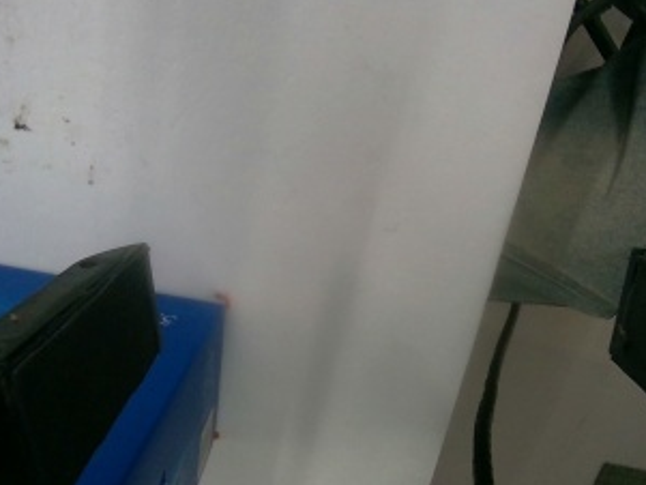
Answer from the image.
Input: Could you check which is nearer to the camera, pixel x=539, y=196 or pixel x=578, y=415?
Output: Pixel x=539, y=196.
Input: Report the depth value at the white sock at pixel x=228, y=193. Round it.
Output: No white sock in this image.
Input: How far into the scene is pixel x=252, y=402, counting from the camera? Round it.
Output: 11 in.
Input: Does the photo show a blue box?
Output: Yes.
